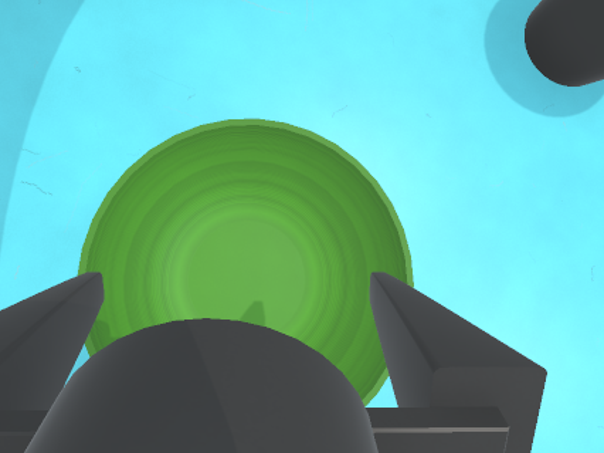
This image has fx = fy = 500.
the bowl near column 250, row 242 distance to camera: 25.6 centimeters
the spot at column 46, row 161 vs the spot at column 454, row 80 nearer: the spot at column 46, row 161
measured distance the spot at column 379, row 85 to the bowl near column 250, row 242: 11.5 centimeters
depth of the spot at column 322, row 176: 24.4 centimeters
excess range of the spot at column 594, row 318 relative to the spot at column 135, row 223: 6.1 centimeters
